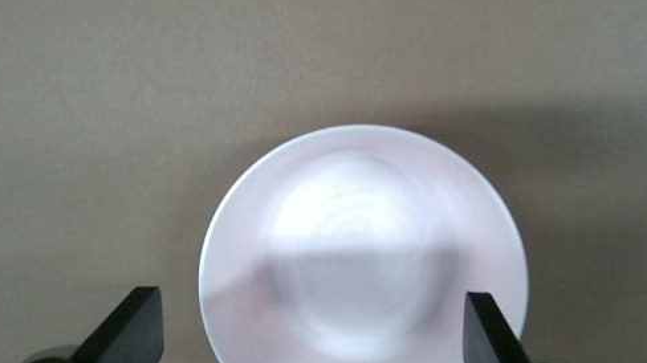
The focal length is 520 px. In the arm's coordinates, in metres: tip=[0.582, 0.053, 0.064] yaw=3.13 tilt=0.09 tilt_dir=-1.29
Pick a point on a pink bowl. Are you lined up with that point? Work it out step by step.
Pink bowl: pixel (362, 273)
Where the gripper would land: (327, 266)
Error right in the image: about 0.015 m
Error up in the image: about -0.004 m
Image right, in the arm's axes = (cos(yaw), sin(yaw)) = (cos(3.13), sin(3.13)) = (-1.000, 0.012)
Image up, in the arm's axes = (-sin(yaw), cos(yaw)) = (-0.012, -1.000)
Move = error right * image right + error up * image up = 0.015 * (-1.000, 0.012) + (-0.004) * (-0.012, -1.000) = (-0.015, 0.004) m
Target = tip + move = (0.582, 0.053) + (-0.015, 0.004) = (0.567, 0.057) m
Distance to move = sqrt((-0.015)^2 + 0.004^2) = 0.016 m
Lined up (within 0.02 m)? 0.016 < 0.02, so yes
